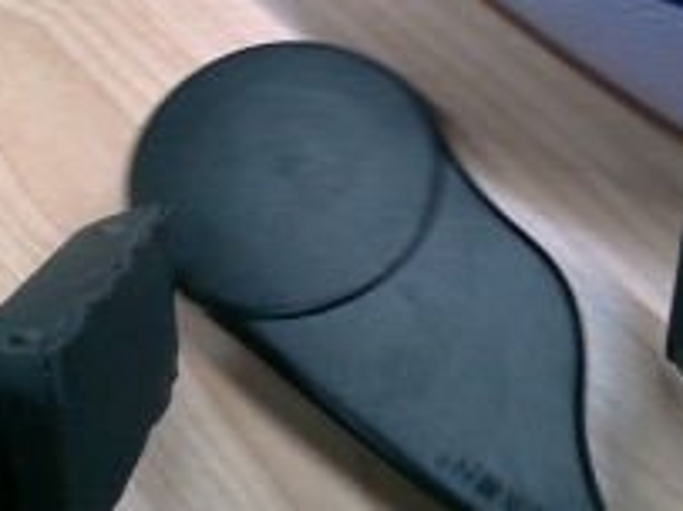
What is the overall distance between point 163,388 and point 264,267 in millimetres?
33

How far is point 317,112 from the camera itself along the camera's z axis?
0.128 m

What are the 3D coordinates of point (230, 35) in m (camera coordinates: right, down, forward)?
(-0.022, -0.043, 0.142)

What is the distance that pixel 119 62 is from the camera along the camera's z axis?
14.2cm

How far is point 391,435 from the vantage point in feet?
0.349

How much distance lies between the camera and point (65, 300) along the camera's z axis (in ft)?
0.236

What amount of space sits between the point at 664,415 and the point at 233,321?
0.066 metres

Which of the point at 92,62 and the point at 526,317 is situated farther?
the point at 92,62

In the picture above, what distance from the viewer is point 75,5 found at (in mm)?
149

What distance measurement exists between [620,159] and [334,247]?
51mm

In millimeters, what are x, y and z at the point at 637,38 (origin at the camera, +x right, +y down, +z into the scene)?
(41, -30, 98)

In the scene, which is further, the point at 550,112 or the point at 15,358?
the point at 550,112

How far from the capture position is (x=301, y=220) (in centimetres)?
12.0

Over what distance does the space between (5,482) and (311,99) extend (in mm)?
82

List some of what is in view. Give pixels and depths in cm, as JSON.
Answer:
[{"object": "tape measure", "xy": [378, 317], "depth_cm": 11.4}]

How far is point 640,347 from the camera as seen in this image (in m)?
0.110

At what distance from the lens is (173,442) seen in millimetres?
112

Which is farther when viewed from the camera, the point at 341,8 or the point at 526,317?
the point at 341,8
